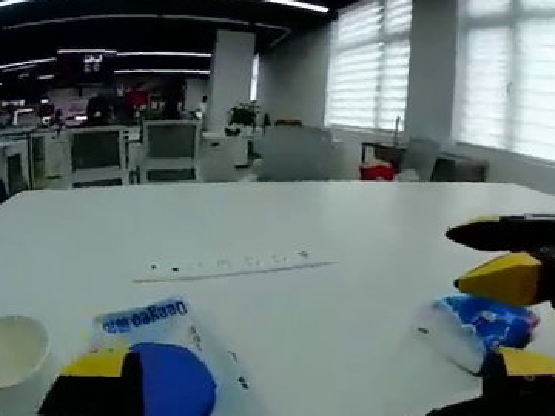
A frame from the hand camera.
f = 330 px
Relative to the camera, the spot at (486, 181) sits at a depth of 2.18 m.
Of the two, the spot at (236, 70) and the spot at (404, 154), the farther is the spot at (236, 70).
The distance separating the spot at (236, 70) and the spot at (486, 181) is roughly 4.97 m.
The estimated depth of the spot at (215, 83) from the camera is 5.70 m.
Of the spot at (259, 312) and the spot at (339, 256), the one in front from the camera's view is the spot at (259, 312).
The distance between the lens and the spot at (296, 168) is 2.33 m.
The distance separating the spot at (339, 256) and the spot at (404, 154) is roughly 2.18 m.
